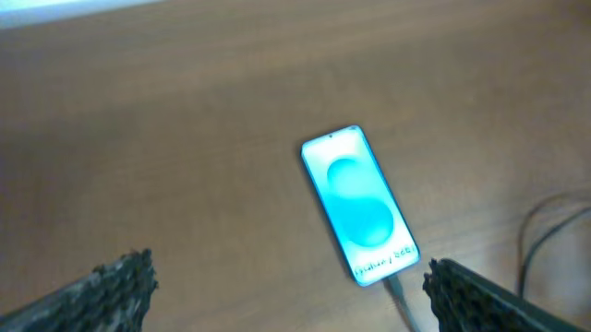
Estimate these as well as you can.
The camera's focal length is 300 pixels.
<question>my fingertips and the phone @ <372, 231>: how far apart, in cm? Roughly is fine. Spell it out.</question>
<answer>Twenty-three centimetres.</answer>
